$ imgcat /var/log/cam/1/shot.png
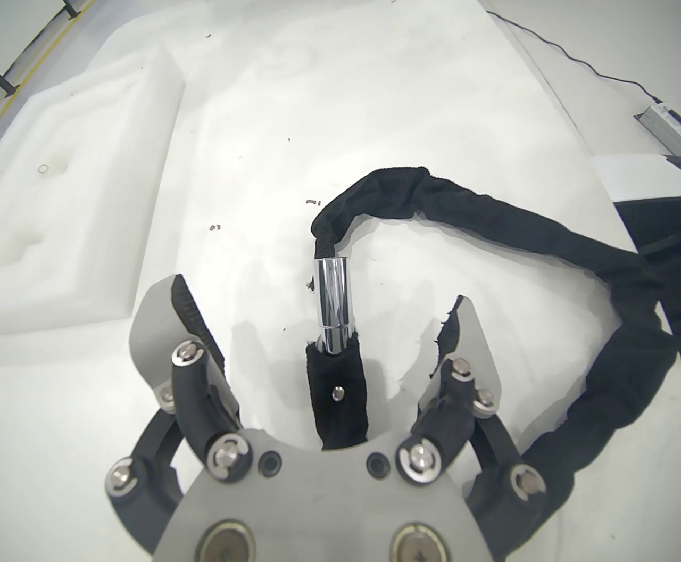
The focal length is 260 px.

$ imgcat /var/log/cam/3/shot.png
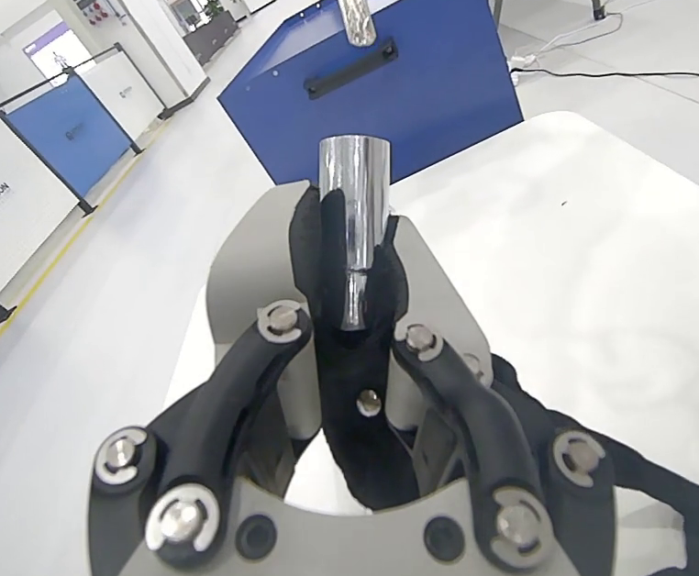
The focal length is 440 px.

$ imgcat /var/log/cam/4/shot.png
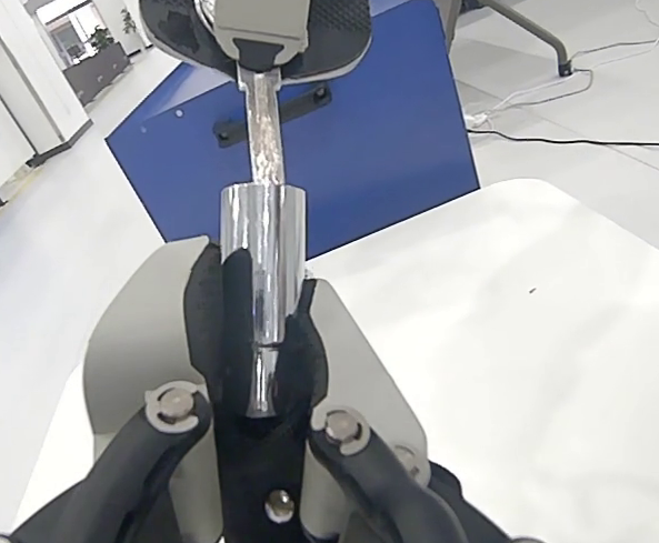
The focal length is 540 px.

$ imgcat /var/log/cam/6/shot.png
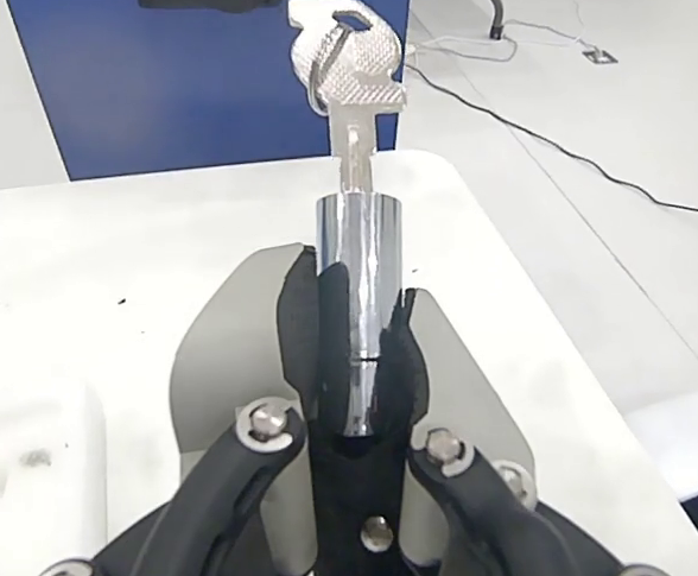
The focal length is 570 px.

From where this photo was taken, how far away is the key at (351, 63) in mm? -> 138 mm.
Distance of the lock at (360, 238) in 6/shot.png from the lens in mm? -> 120 mm.
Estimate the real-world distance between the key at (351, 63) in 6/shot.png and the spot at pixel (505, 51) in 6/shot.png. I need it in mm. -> 2581 mm.
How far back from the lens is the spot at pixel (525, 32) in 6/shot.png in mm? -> 2595 mm.
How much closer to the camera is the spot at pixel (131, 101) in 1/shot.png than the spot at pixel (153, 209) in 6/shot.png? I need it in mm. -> 362 mm.
